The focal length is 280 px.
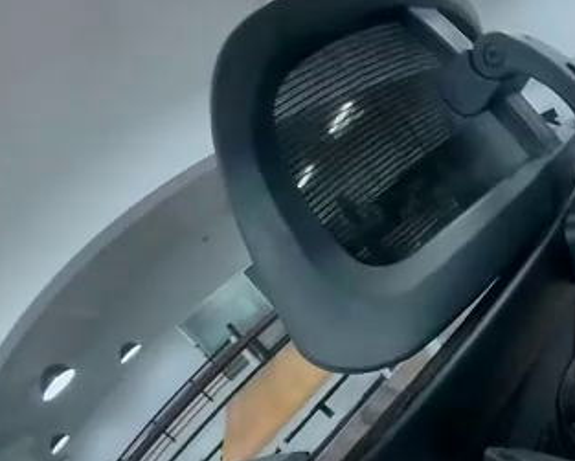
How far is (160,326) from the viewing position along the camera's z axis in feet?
22.040

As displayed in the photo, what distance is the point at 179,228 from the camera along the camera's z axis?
5675mm

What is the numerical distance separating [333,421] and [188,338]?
253.94 inches

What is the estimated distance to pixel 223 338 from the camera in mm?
7687

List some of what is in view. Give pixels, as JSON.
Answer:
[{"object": "backrest", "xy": [357, 162]}]

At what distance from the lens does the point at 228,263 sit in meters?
7.528

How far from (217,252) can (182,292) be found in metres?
1.246

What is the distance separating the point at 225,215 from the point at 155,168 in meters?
4.354

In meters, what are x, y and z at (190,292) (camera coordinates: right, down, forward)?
(-2.416, 1.408, 7.002)

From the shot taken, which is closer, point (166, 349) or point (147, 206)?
point (147, 206)

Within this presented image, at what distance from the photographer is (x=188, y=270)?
6.562m

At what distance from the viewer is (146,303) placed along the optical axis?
236.00 inches

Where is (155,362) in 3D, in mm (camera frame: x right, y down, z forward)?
(-3589, 3083, 6817)

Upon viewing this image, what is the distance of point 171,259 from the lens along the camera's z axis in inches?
236.01

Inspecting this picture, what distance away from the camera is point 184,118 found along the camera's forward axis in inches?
91.80

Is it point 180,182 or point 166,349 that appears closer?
point 180,182

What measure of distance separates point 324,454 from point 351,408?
1.365 ft
